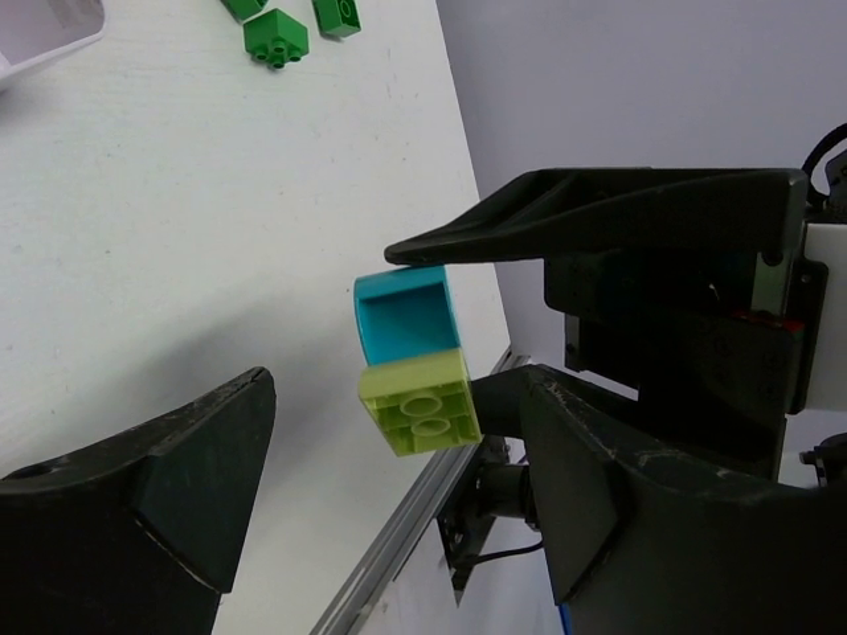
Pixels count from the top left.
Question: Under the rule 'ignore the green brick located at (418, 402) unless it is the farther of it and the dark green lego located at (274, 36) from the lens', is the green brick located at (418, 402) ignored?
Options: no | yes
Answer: yes

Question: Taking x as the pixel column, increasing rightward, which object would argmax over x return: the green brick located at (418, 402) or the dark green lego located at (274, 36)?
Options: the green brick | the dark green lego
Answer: the green brick

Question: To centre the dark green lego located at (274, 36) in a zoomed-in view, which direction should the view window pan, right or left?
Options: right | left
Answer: left

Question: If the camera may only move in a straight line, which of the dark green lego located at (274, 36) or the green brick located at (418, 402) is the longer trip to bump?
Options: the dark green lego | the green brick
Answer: the dark green lego

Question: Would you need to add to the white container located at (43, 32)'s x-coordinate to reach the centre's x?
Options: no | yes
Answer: yes

